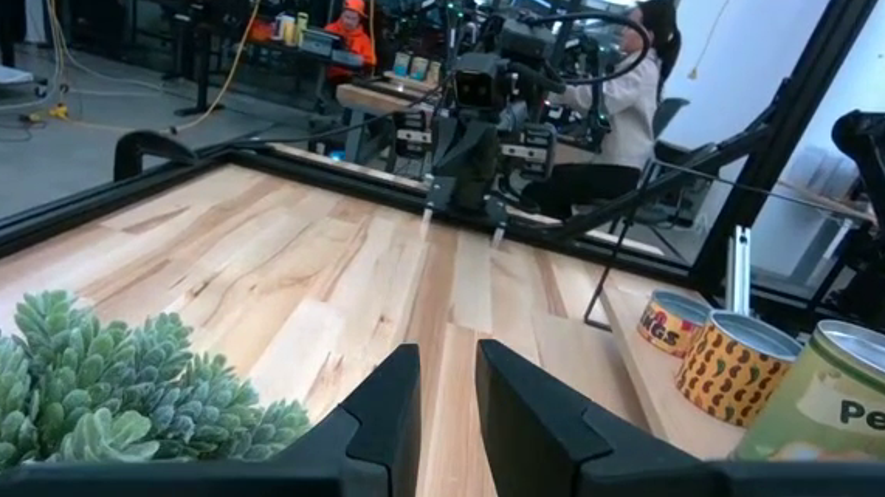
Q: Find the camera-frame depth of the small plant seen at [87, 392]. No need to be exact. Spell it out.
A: thirteen centimetres
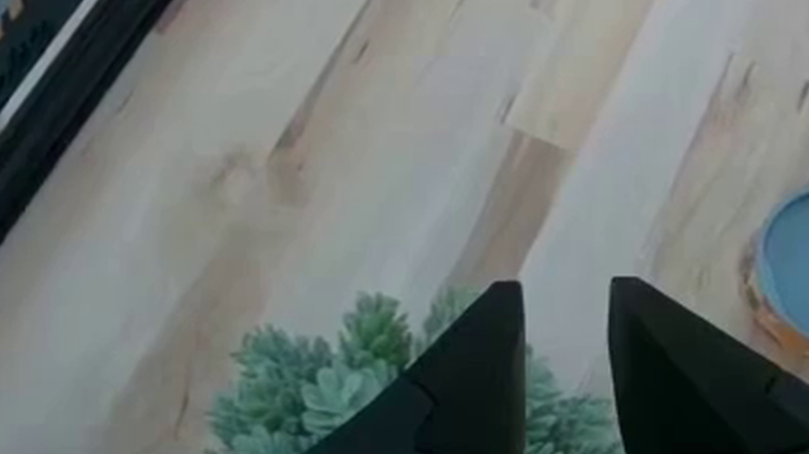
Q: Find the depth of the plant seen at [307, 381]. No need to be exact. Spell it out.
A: twenty centimetres
